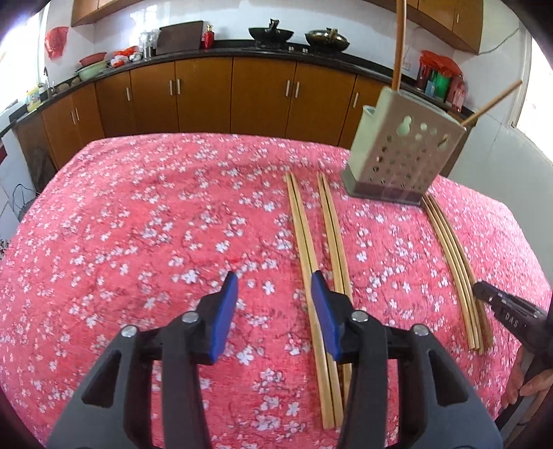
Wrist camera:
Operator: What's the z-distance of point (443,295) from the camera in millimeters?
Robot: 163
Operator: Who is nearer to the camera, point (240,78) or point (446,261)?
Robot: point (446,261)
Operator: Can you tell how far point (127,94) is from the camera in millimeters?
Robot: 1013
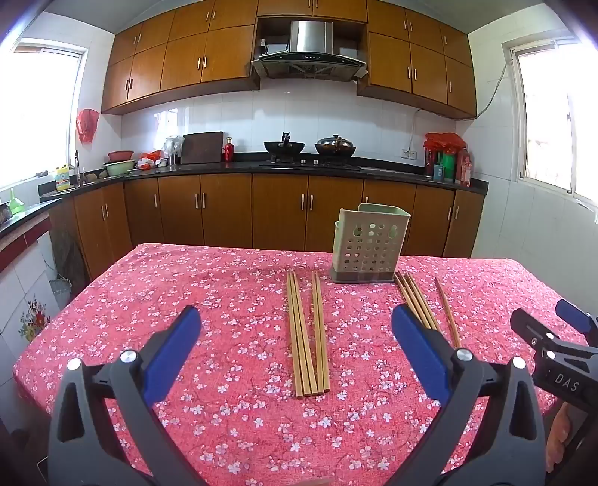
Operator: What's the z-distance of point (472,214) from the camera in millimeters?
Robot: 1511
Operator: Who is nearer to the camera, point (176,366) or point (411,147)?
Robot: point (176,366)
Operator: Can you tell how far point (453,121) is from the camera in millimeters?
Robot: 1722
